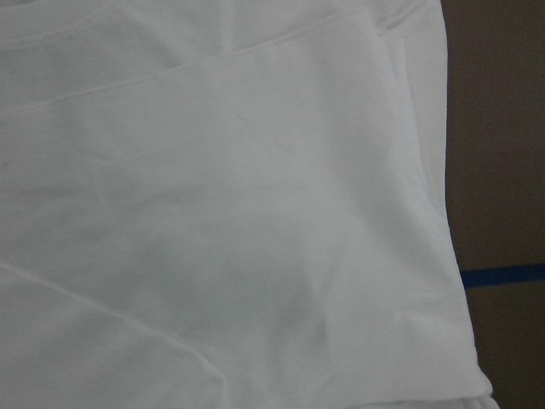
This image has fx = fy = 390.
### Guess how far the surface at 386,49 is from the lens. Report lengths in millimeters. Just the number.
246

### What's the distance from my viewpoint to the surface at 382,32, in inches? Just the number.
9.8

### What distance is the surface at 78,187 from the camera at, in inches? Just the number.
7.7

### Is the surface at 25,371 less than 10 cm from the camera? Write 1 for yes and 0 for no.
0

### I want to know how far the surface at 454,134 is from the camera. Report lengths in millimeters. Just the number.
247

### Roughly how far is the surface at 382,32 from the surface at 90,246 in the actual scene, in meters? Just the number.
0.212

